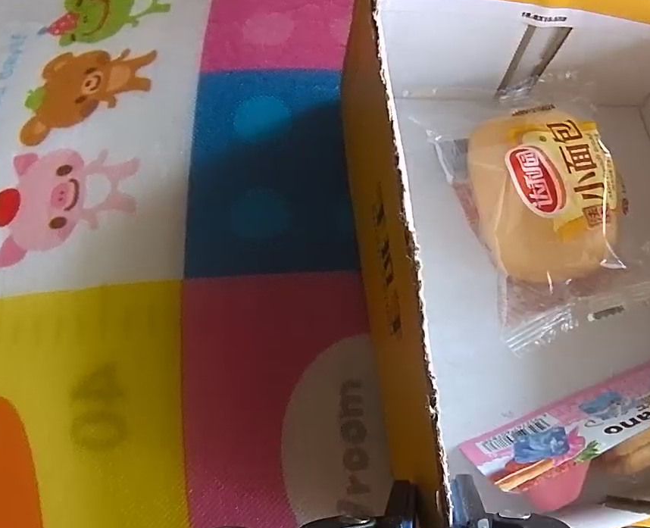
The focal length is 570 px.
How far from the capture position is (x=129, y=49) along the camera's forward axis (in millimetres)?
248

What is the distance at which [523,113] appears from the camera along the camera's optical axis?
0.203 metres

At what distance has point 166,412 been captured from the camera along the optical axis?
0.191 metres

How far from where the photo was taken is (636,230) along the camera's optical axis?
21.5 cm

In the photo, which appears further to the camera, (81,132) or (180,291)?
(81,132)

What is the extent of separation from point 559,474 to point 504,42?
151mm

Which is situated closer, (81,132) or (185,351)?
(185,351)

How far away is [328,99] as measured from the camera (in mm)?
237

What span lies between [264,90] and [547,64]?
0.116 m

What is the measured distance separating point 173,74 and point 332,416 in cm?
16.3

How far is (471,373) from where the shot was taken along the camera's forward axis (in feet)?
0.648

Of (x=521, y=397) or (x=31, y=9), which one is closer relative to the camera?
(x=521, y=397)

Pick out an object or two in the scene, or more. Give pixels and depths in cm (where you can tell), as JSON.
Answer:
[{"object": "pink Volcano biscuit pack", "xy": [616, 427], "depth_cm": 16.2}, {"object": "packaged mini bread", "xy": [551, 200], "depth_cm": 18.6}, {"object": "yellow cardboard box", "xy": [396, 279]}]

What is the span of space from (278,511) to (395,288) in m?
0.092

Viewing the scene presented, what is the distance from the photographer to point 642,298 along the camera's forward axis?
0.681 ft

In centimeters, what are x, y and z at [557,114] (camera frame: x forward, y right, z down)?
(19.9, 8.6, -6.0)

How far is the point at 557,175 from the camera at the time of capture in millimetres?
187

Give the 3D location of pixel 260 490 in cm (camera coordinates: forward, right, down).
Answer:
(18.3, -2.4, 7.6)
